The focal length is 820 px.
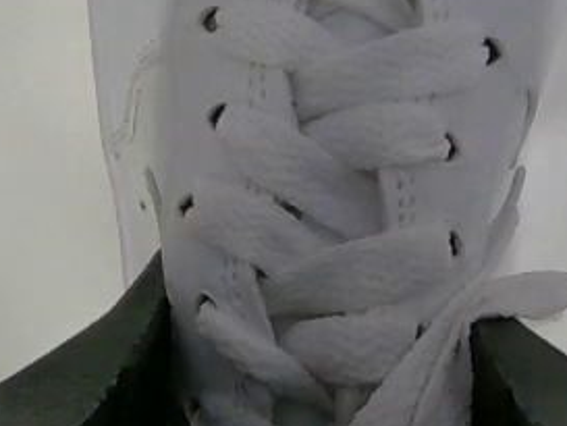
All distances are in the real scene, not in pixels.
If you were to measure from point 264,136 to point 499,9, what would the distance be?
0.033 metres

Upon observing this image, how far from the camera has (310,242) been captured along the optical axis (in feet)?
0.333

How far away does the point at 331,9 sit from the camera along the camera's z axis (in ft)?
0.331

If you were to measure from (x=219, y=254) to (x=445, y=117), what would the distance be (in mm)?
33

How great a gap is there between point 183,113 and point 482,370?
0.050m

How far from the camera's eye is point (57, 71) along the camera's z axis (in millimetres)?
216

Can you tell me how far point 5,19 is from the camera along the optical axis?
213 millimetres

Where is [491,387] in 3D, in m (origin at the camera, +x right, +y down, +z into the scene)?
(0.023, 0.019, 0.089)

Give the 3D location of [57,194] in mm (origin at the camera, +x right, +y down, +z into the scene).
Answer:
(-64, -6, 236)

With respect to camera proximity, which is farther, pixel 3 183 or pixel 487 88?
pixel 3 183

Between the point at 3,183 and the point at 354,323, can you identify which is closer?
the point at 354,323

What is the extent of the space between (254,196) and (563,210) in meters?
0.122

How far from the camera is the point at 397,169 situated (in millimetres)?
98

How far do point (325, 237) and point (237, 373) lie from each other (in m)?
0.020

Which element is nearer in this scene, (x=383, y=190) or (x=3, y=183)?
(x=383, y=190)

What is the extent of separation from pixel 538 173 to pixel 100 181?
118 millimetres

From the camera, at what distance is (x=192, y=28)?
108mm

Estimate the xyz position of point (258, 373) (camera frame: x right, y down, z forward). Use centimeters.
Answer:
(-0.3, 1.8, 9.3)

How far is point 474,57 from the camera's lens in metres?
0.098

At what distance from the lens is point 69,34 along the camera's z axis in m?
0.210

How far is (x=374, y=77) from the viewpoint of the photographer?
3.87 inches
